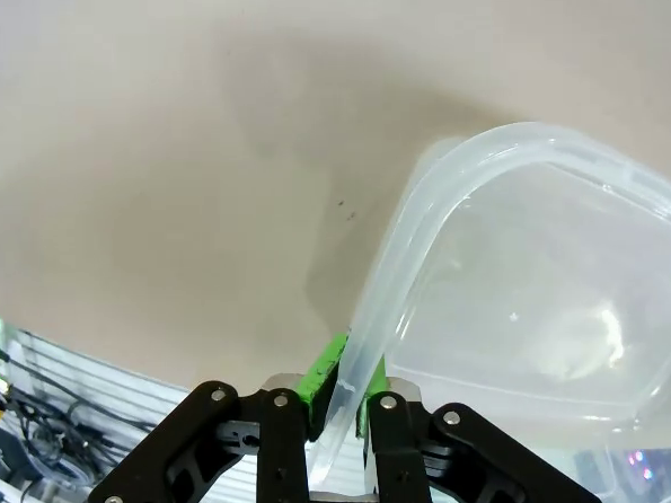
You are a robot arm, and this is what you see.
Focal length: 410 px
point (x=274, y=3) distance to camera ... 15.2 cm.
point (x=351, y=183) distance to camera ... 19.4 cm.
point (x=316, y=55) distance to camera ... 16.4 cm.
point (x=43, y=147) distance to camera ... 16.8 cm.
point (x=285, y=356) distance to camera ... 23.3 cm.
